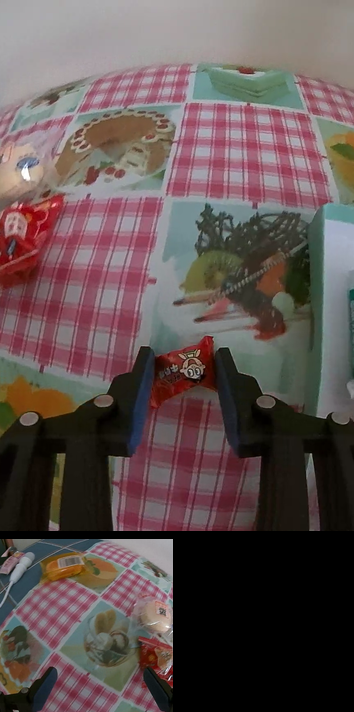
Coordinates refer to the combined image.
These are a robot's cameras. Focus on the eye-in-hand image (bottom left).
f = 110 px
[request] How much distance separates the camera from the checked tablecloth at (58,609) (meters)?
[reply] 0.180 m.
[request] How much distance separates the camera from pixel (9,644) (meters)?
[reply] 0.154 m.
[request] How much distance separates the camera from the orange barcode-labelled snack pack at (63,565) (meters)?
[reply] 0.177 m.
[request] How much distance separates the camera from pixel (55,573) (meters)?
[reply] 0.185 m.
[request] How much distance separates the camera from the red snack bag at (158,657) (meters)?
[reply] 0.117 m.
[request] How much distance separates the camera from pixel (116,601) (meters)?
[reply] 0.188 m.
